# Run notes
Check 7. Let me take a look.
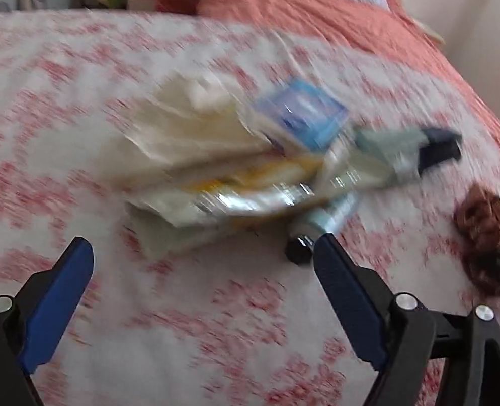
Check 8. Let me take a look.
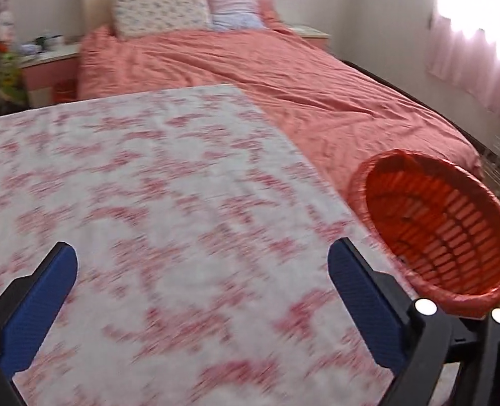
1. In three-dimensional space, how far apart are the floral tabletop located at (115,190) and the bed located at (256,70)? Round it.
128 cm
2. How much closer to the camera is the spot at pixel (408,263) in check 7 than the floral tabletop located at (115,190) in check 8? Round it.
13 cm
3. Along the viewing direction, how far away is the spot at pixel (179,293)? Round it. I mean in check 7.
14 cm
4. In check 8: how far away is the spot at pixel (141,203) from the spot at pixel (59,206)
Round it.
9 cm
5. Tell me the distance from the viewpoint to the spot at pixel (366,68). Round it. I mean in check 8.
288 cm
